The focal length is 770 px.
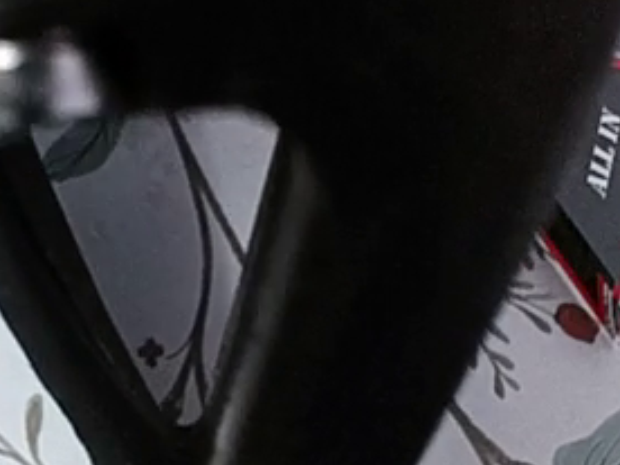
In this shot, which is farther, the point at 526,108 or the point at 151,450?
the point at 151,450

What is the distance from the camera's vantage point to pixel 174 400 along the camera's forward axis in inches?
4.41

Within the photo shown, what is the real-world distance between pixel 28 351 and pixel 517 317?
0.082 metres

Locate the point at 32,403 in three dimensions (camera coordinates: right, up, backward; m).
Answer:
(-0.041, -0.025, -0.107)

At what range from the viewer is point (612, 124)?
143mm

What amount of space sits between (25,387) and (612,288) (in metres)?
0.101

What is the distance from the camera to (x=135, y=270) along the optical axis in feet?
0.384

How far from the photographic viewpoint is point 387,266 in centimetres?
2.9

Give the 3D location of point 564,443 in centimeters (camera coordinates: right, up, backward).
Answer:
(4.5, -3.6, -12.5)

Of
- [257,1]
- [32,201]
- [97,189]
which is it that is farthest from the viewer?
[97,189]

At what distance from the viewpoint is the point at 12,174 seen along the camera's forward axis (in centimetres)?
9.2

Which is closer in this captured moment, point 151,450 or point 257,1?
point 257,1

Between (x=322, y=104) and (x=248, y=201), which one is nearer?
(x=322, y=104)

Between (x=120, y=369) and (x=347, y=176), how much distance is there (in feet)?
0.252

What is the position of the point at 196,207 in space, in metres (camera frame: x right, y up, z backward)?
(-0.018, 0.004, -0.123)

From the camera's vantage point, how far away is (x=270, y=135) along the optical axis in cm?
12.9

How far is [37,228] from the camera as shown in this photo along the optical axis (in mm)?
92

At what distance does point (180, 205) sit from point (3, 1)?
10.0cm

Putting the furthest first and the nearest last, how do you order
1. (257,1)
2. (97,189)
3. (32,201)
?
(97,189) > (32,201) > (257,1)

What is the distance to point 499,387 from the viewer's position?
4.92 inches

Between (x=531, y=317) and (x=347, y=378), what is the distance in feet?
0.346

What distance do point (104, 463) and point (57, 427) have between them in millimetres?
15

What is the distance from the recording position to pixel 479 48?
24 mm
